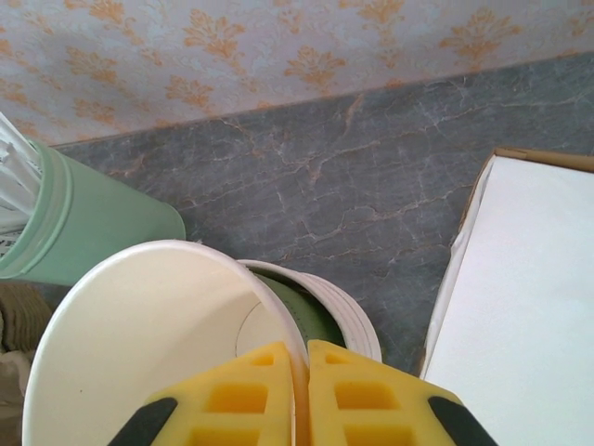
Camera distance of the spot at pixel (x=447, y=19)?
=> Roughly 281 mm from the viewpoint.
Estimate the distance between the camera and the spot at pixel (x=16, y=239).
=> Around 235 mm.
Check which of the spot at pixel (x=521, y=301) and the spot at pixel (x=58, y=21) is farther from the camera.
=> Looks like the spot at pixel (x=58, y=21).
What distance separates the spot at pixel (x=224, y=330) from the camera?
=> Approximately 151 mm.
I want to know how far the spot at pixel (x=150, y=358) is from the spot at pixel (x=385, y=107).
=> I'd say 300 mm.
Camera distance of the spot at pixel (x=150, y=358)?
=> 133 mm from the camera.
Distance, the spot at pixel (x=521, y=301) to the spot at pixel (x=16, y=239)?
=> Around 325 mm.
